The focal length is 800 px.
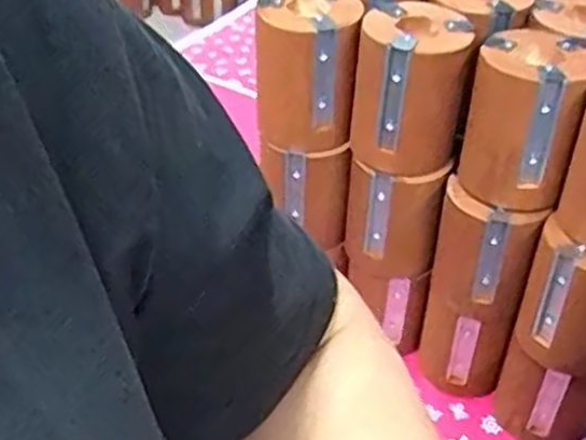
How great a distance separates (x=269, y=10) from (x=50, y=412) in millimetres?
490

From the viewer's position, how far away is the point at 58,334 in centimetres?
14.6

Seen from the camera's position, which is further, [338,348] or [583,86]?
[583,86]

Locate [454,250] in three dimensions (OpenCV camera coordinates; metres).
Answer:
(0.125, 0.024, 0.621)

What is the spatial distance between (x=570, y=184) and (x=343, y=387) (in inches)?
13.83

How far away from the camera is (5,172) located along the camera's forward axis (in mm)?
146

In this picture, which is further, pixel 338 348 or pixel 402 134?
pixel 402 134

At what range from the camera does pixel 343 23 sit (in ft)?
1.908

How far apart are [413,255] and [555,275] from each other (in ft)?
0.400

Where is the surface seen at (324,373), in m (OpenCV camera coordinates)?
(0.011, 0.052, 0.270)

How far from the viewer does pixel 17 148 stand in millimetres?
148

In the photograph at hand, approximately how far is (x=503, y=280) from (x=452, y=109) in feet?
0.443

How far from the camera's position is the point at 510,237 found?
58.4 cm

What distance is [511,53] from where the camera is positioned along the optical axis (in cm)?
54.8

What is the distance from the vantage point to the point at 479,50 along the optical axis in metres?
0.555

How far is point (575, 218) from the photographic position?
22.47 inches

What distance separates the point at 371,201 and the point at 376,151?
4.3cm

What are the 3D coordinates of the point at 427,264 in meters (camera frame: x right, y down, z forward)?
(0.110, 0.037, 0.654)

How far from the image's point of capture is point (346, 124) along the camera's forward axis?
622 millimetres

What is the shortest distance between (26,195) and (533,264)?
48.4 centimetres

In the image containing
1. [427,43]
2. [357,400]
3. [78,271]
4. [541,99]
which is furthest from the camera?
[427,43]

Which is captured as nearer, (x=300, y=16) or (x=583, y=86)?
(x=583, y=86)

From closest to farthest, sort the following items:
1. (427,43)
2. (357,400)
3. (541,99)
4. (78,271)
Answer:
(78,271) < (357,400) < (541,99) < (427,43)
